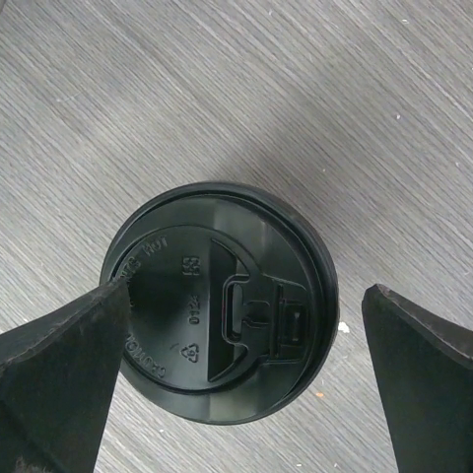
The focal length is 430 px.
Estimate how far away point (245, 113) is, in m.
0.255
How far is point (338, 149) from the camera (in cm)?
25.4
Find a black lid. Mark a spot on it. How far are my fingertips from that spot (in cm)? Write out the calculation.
Where the fingertips would meet: at (245, 293), depth ≈ 14.9 cm
Black lid: at (220, 256), depth ≈ 14.3 cm
Ahead = object depth - fingertip depth = 14.3 - 14.9 = -0.6 cm
Right of the fingertips ≈ -0.8 cm
Down from the fingertips ≈ -1.3 cm
Distance = √(ahead² + right² + down²) = √((-0.6)² + (-0.8)² + (-1.3)²) = 1.6 cm
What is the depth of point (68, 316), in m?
0.108
